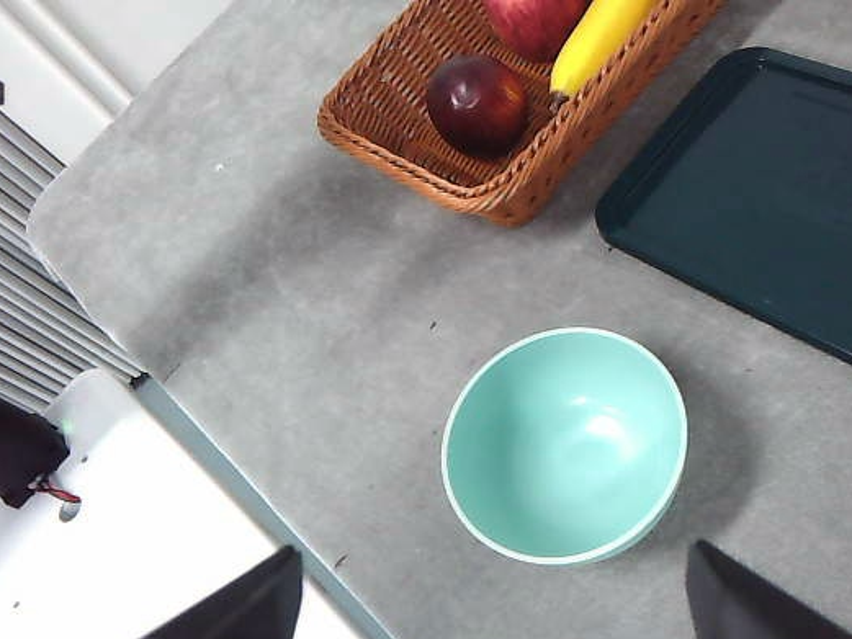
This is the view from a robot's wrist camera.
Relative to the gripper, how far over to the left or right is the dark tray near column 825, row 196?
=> It's 18.3 cm right.
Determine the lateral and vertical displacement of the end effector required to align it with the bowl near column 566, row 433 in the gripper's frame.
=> It's 3.9 cm right and 9.6 cm down in the gripper's frame.
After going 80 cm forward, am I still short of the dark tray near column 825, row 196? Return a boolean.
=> false
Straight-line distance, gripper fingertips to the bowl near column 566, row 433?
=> It's 28.2 cm.
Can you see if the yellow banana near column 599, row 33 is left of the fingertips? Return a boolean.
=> false
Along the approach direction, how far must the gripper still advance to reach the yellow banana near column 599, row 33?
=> Around 40.6 cm forward.
